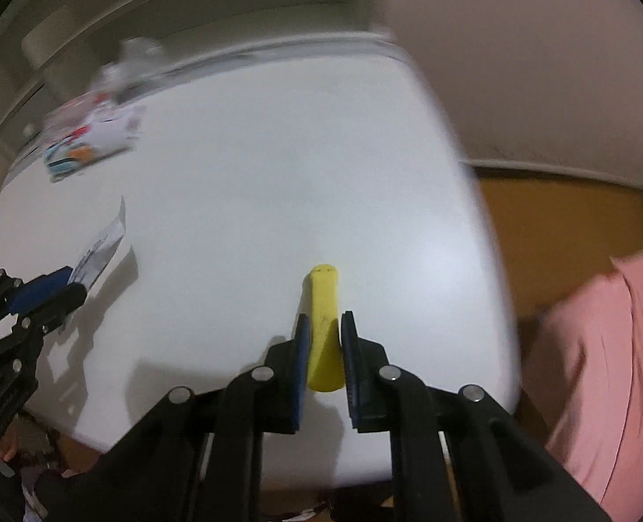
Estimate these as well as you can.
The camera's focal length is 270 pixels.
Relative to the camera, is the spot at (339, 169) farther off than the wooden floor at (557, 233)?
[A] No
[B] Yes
[A] No
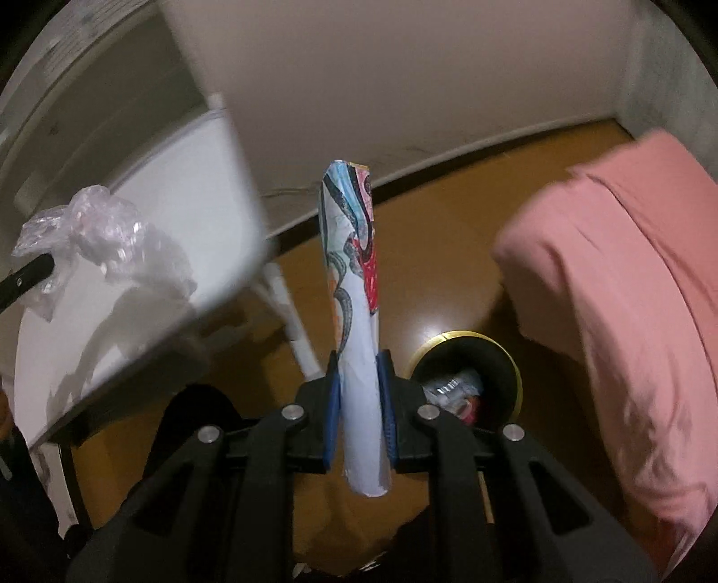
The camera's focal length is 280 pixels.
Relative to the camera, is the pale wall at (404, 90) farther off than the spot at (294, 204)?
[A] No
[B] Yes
[A] No
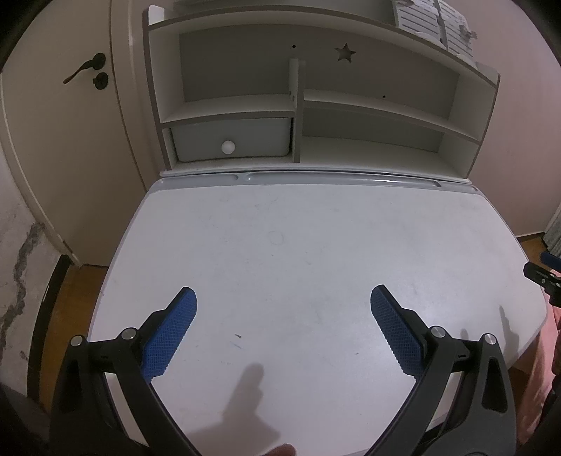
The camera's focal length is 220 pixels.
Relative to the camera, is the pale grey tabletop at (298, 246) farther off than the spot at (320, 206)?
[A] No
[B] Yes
[A] No
